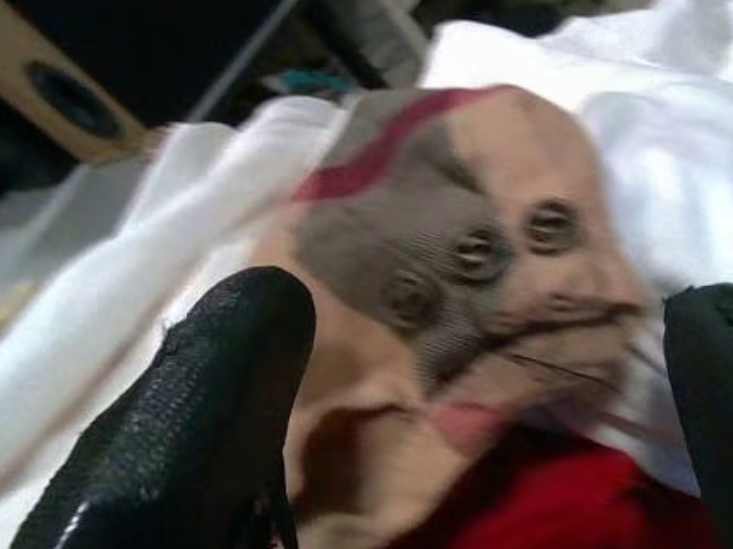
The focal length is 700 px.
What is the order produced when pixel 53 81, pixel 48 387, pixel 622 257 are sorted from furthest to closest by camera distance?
pixel 53 81 > pixel 48 387 > pixel 622 257

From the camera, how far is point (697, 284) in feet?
0.389

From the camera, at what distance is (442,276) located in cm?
12.3

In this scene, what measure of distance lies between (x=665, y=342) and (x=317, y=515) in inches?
2.59

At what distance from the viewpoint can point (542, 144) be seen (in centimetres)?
13.7

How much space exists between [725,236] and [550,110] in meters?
0.045

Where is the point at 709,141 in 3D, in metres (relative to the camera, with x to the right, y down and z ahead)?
(0.078, -0.031, 0.152)

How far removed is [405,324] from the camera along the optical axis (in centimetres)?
12.4

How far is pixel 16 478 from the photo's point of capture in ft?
0.612

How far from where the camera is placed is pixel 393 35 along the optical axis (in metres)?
0.932

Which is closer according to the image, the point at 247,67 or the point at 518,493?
the point at 518,493

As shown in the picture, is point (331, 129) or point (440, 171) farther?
point (331, 129)

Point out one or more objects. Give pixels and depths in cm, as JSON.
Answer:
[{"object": "tan shirt", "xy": [461, 252], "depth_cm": 12.3}]

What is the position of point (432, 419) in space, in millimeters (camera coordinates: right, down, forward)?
(11, 25, 121)

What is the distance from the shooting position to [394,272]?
12.8 centimetres

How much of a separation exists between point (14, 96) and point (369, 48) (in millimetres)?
440

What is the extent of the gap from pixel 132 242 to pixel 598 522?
0.499ft

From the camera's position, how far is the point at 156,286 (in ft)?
0.678
